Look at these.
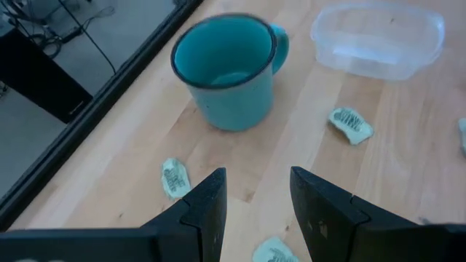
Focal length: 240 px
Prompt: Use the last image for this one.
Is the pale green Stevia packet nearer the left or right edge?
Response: Right

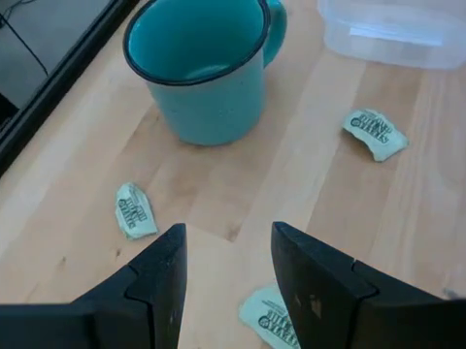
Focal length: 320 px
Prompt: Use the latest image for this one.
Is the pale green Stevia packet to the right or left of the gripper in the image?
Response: Right

